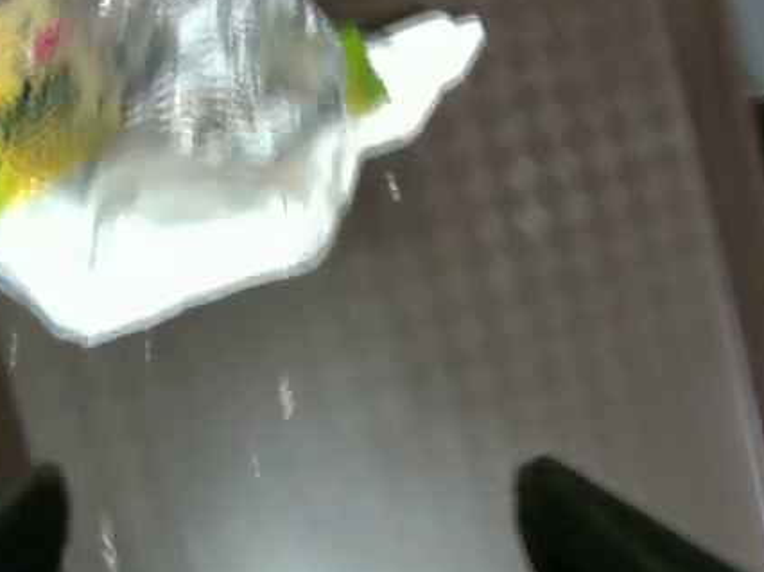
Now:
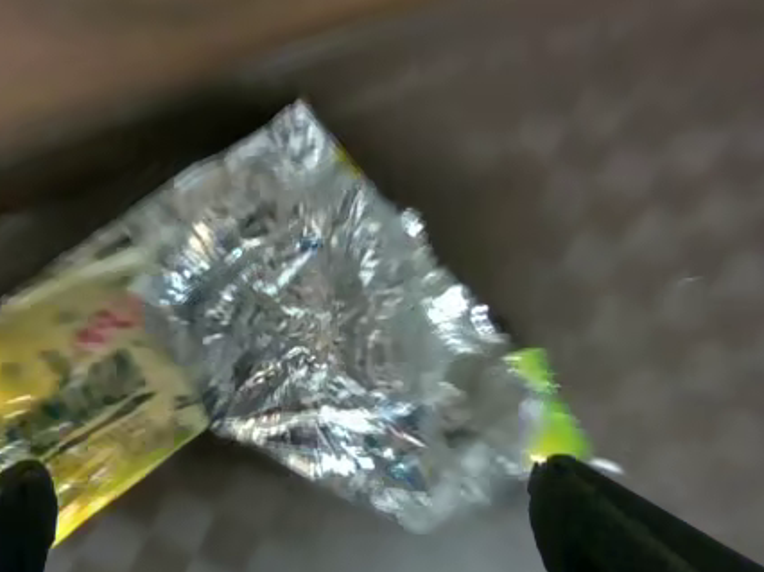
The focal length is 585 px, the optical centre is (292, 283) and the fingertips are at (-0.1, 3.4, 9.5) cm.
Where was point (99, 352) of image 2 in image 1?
[52, 55]
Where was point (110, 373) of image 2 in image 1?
[58, 76]
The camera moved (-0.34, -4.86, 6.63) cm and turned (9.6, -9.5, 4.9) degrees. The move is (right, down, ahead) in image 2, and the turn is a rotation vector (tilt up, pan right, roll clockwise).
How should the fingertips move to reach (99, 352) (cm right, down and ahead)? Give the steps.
Same point in image 1: (52, 55)
Lens distortion: small
With the camera's turn undone = (52, 55) rotated by (-9.6, 9.5, -4.9) degrees = (154, 186)
Shift in y = 186 - 352 = -166 px
Pixels from centre = 186 - 283 = -97 px
Depth = (focal length * move down - pixels from centre * move ahead) / shift = (585 * (-4.86) - (-97) * 6.63) / (-166) = (-2843.1 - (-643.11)) / (-166) = -2199.99 / (-166) = 13.3 cm
Right of the camera = (x - centre x) * depth / focal length = (99 - 292) * 13.3 / 585 = -4.4 cm
Down from the camera = (y - centre y) * depth / focal length = (352 - 283) * 13.3 / 585 = 1.6 cm
Offset = (right, down, depth) - fingertips = (-4.4, 1.6, 13.3) - (-0.1, 3.4, 9.5) = (-4.3, -1.8, 3.8) cm
If I closed now, would that point be between the fingertips? no
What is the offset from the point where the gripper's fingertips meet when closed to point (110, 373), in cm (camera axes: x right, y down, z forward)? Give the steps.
Same point in image 1: (58, 76)
Lens distortion: small
With the camera's turn undone = (58, 76) rotated by (-9.6, 9.5, -4.9) degrees = (160, 203)
Shift in y = 203 - 373 = -170 px
Pixels from centre = 203 - 283 = -80 px
Depth = (focal length * move down - pixels from centre * move ahead) / shift = (585 * (-4.86) - (-80) * 6.63) / (-170) = (-2843.1 - (-530.4)) / (-170) = -2312.7 / (-170) = 13.6 cm
Right of the camera = (x - centre x) * depth / focal length = (110 - 292) * 13.6 / 585 = -4.2 cm
Down from the camera = (y - centre y) * depth / focal length = (373 - 283) * 13.6 / 585 = 2.1 cm
Offset = (right, down, depth) - fingertips = (-4.2, 2.1, 13.6) - (-0.1, 3.4, 9.5) = (-4.1, -1.3, 4.1) cm
If I closed now, would that point be between the fingertips? no
